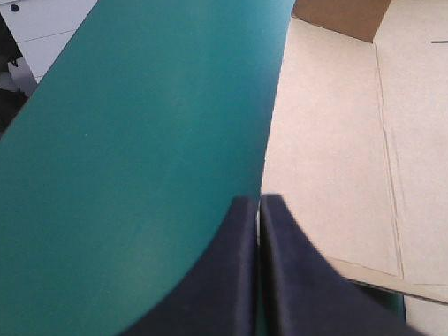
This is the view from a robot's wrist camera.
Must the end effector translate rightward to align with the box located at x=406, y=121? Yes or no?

Yes.

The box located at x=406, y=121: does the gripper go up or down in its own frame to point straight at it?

Down.

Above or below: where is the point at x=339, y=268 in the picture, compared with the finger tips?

Below.

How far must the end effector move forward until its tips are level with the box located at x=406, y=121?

Approximately 260 mm.

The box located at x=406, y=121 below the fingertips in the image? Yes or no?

No.

